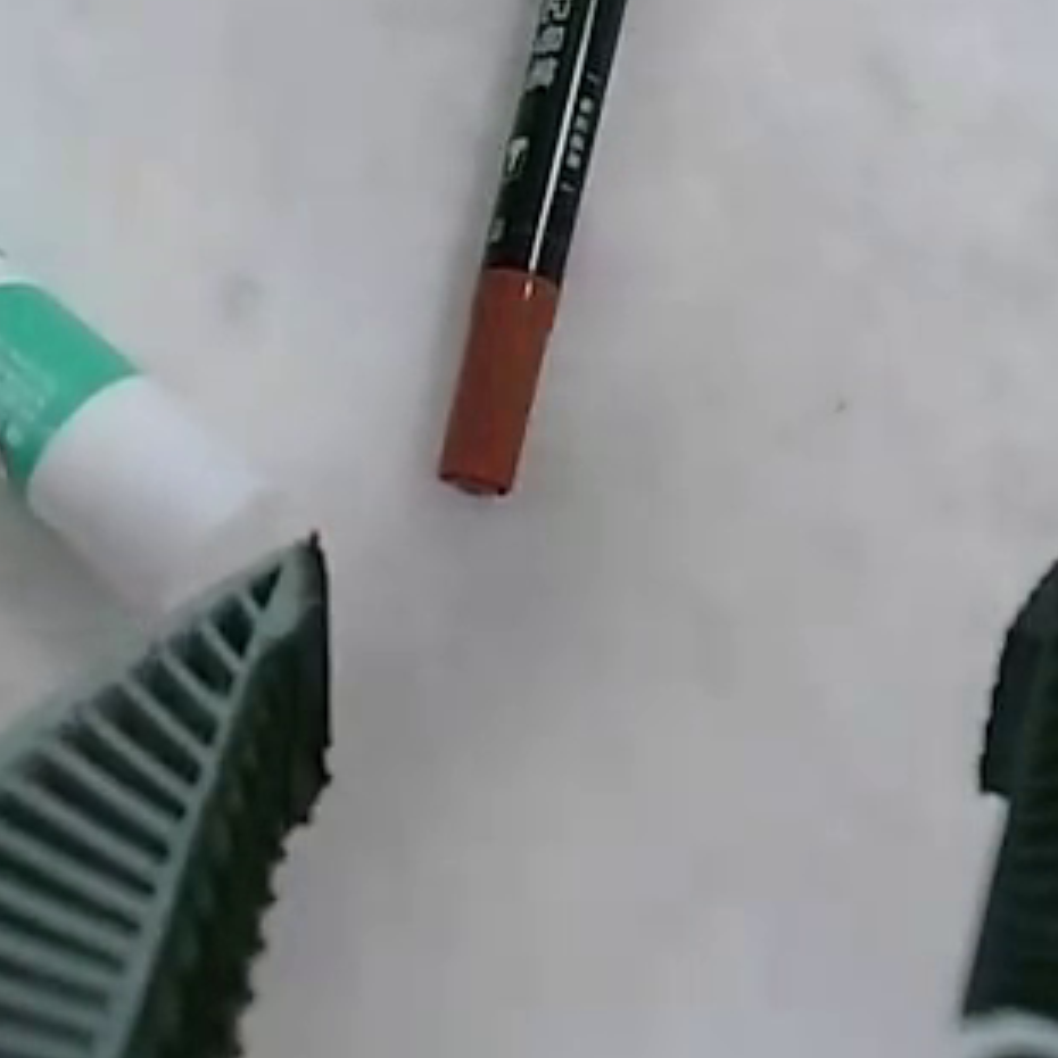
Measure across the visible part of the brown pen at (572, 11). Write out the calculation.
Actual size ≈ 1.0 cm
Edge pixels: (540, 4), (623, 24)
Size in the image = √((623 - 540)² + (24 - 4)²) = 85 px
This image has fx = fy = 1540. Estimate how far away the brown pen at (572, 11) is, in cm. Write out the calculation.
Distance from the camera = focal length · actual size / size in the image = 1540 · 1.0 / 85 = 18.1 cm
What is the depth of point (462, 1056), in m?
0.15
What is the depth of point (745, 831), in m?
0.16
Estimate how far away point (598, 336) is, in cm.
18.0
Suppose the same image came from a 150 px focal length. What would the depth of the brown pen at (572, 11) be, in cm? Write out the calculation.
Distance from the camera = focal length · actual size / size in the image = 150 · 1.0 / 85 = 1.8 cm
